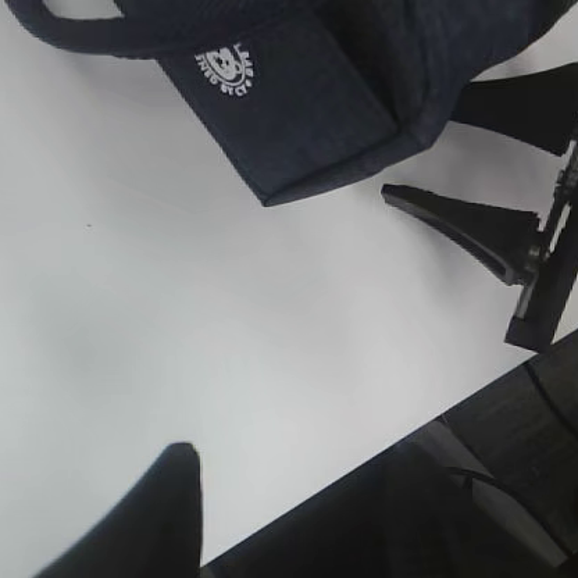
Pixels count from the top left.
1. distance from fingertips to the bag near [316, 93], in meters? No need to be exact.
0.18 meters.
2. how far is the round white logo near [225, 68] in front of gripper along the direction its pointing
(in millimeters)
Still 202 millimeters.
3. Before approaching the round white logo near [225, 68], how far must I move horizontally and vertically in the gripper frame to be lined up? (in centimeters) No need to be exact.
The gripper should go 3 centimeters left and 6 centimeters up.
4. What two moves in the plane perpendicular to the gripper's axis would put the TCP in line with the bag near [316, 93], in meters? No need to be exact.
The sideways and vertical offset from the gripper's axis to the bag near [316, 93] is 0.01 meters right and 0.06 meters up.
